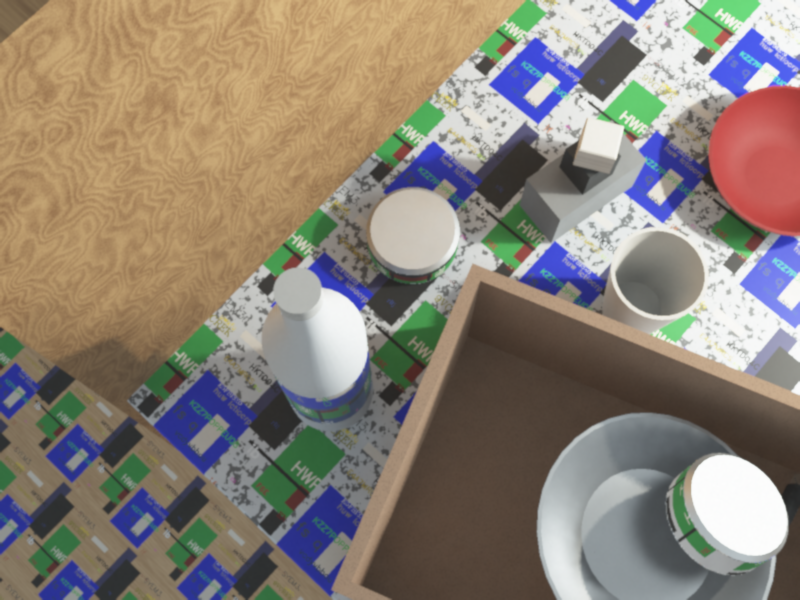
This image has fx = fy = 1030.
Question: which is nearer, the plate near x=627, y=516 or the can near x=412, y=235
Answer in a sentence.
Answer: Between the plate near x=627, y=516 and the can near x=412, y=235, the lens is nearest to the plate.

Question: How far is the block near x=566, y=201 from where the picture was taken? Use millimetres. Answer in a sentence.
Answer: From the viewpoint of this photo, the block near x=566, y=201 is 914 mm away.

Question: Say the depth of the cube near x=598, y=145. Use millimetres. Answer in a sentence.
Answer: From the lens, the cube near x=598, y=145 is about 853 mm away.

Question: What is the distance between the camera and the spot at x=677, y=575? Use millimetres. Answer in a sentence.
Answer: From the look of it, the spot at x=677, y=575 is 789 mm from the camera.

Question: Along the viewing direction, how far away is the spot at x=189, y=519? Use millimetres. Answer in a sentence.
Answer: Looking through the camera, the spot at x=189, y=519 is about 1818 mm away.

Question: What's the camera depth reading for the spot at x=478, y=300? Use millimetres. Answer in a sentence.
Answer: The spot at x=478, y=300 lies at roughly 827 mm from the camera.

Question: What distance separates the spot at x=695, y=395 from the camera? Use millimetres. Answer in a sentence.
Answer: In this image, the depth of the spot at x=695, y=395 is roughly 821 mm.

